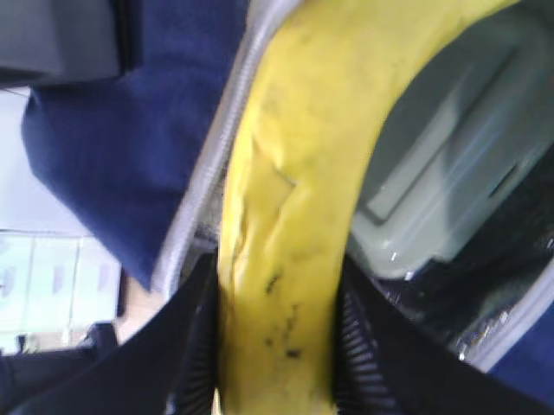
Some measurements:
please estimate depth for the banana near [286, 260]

8.7 centimetres

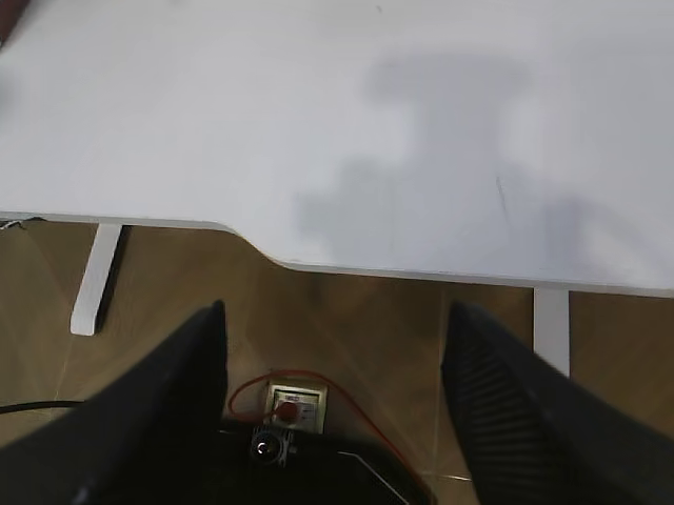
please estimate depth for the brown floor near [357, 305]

114.4 centimetres

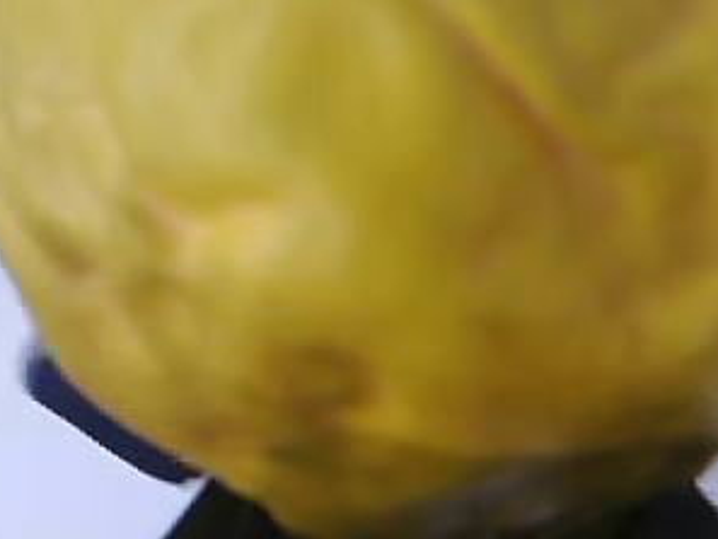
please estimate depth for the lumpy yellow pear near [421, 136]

7.2 centimetres

